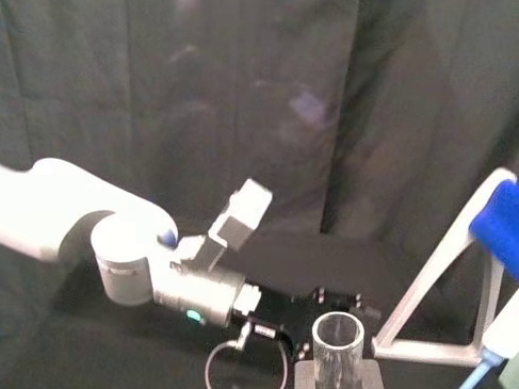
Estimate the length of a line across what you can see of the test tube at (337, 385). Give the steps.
Real size ≈ 1.7 cm
Edges: (315, 385), (360, 385)
Size in pixels = 360 − 315 = 45 px
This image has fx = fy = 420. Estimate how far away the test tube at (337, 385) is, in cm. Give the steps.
Distance = focal length × real size ÷ size in pixels = 420 × 1.7 ÷ 45 = 15.9 cm
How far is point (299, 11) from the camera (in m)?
0.675
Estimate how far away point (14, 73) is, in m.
0.738
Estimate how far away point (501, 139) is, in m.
0.800
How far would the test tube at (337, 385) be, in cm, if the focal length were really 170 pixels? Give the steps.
Distance = focal length × real size ÷ size in pixels = 170 × 1.7 ÷ 45 = 6.4 cm
